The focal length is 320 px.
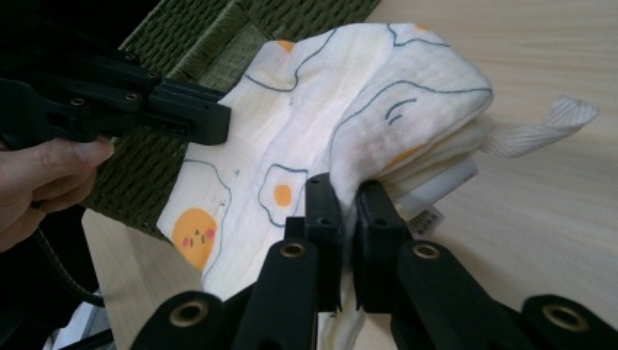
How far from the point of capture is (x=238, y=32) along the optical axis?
30.2 cm

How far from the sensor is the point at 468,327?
47 mm

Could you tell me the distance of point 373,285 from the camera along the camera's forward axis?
75mm

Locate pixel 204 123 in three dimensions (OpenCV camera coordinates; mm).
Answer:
(-56, -28, 169)

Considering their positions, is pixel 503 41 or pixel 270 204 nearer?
pixel 270 204

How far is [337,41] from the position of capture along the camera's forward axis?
145 mm

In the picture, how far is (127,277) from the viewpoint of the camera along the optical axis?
372mm

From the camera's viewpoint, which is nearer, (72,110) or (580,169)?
(72,110)

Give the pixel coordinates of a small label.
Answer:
(430,200)

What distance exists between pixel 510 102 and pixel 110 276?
465 mm

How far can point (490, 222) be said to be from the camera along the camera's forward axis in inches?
7.58

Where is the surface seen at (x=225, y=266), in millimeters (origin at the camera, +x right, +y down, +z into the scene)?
(-41, 45, 157)

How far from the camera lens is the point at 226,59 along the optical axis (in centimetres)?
30.5

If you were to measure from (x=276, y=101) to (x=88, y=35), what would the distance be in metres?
0.122

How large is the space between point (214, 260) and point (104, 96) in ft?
0.313

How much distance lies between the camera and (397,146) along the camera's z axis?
3.68 inches

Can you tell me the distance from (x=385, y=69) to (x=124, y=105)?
0.122 m

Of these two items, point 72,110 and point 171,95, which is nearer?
point 72,110
